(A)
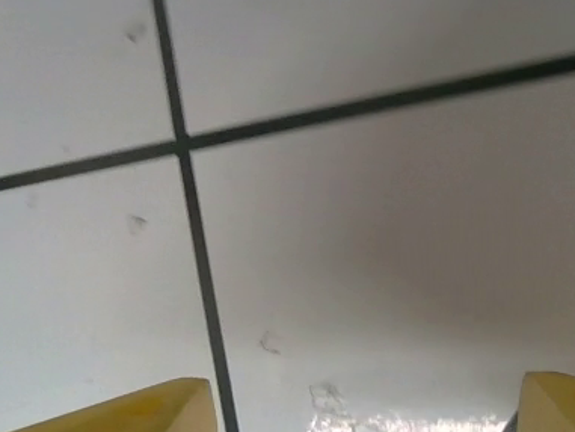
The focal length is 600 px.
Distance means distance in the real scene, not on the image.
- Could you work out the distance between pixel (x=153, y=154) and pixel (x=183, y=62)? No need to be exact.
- 1 inch.
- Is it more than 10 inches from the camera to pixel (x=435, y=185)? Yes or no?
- No.
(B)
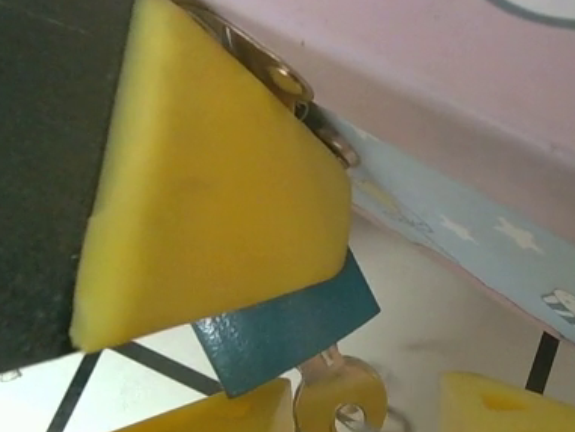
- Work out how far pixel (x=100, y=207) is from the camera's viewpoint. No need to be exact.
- 2 inches.
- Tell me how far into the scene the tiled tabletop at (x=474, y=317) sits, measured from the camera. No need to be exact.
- 5 inches.
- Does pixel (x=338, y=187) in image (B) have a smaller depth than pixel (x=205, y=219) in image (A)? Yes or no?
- Yes.
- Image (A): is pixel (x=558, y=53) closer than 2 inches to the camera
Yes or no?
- No.
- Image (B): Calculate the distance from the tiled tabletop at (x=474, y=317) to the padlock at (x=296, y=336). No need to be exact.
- 3 inches.
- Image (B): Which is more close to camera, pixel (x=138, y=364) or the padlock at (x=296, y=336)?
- The padlock at (x=296, y=336).
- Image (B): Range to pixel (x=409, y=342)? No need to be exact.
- 5 inches.
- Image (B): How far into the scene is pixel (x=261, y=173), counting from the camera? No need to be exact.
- 3 inches.
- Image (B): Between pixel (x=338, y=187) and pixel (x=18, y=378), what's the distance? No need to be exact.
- 5 inches.
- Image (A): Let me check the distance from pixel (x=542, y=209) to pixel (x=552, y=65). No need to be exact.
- 1 inch.
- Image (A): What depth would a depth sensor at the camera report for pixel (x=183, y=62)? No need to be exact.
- 6 inches.
